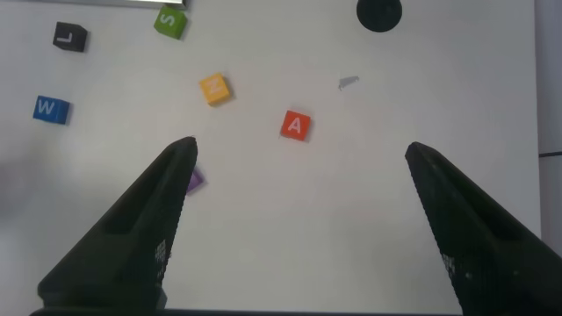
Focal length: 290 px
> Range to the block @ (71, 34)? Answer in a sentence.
Along the camera's viewing axis, the block @ (71, 34) is 34.8 cm out.
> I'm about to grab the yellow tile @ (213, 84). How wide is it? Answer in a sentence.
The breadth of the yellow tile @ (213, 84) is about 2.9 cm.
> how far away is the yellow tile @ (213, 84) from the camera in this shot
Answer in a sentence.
From where the picture was taken, the yellow tile @ (213, 84) is about 34.3 cm away.
